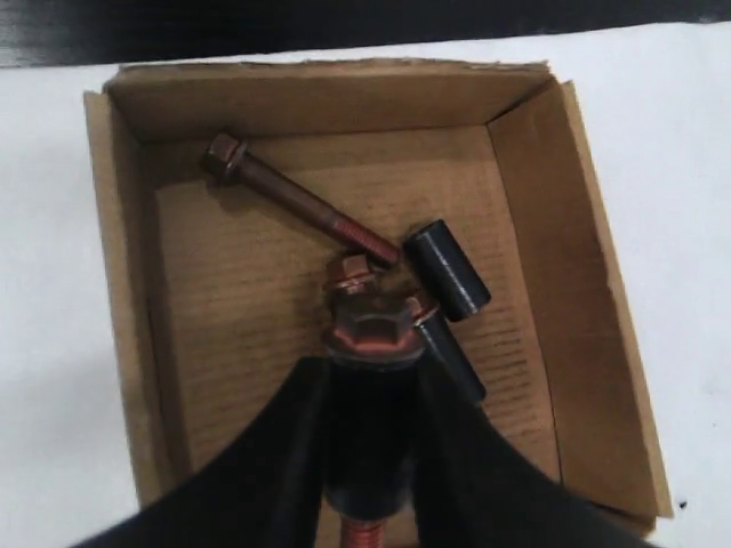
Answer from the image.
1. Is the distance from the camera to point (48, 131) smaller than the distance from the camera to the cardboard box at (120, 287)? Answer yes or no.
no
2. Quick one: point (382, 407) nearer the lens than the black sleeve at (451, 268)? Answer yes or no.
yes
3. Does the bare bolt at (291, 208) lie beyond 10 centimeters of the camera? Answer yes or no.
yes
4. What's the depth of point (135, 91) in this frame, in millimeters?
approximately 147 millimeters
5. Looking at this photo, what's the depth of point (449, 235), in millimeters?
approximately 192 millimeters
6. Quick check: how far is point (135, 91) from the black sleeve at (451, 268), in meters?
approximately 0.108 meters
